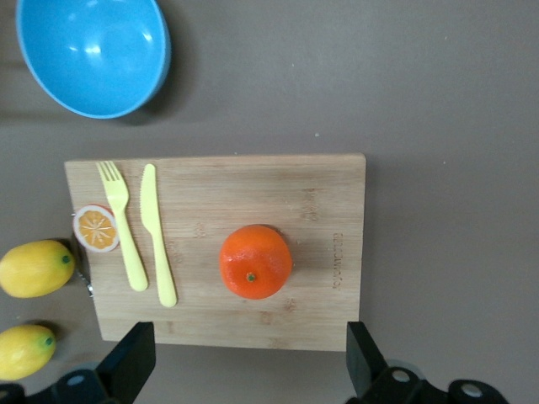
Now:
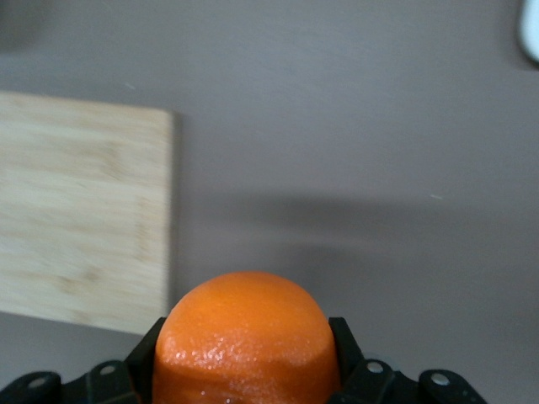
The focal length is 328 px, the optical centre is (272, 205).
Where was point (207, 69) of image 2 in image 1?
[391, 113]
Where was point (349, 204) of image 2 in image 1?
[525, 215]
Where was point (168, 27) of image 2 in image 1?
[352, 80]
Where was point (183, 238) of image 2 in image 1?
[369, 263]
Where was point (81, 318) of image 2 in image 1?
[279, 344]
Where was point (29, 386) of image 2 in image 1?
on the gripper
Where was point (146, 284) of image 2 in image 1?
[341, 307]
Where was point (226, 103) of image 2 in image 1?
[409, 141]
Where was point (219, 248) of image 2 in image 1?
[403, 268]
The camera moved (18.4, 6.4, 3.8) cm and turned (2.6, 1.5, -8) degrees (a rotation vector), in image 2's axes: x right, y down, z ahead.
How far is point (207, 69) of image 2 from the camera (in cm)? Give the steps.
In image 1: (391, 113)
Lens distortion: small
Without the rotation = (391, 113) rotated by (-2.6, -1.5, 8) degrees = (391, 146)
Disparity in x = 391 - 207 = 184 px
Pixels from centre = 391 - 272 = 119 px
Depth = (focal length · move right - pixels from centre · move ahead) / disparity = (328 · 18.4 - 119 · 3.8) / 184 = (6035.2 - 452.2) / 184 = 5583 / 184 = 30.3 cm
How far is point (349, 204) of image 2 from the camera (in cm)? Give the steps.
In image 1: (525, 215)
Lens distortion: small
Without the rotation = (525, 215) rotated by (-2.6, -1.5, 8) degrees = (508, 264)
Disparity in x = 508 - 349 = 159 px
Pixels from centre = 508 - 272 = 236 px
Depth = (focal length · move right - pixels from centre · move ahead) / disparity = (328 · 18.4 - 236 · 3.8) / 159 = (6035.2 - 896.8) / 159 = 5138.4 / 159 = 32.3 cm
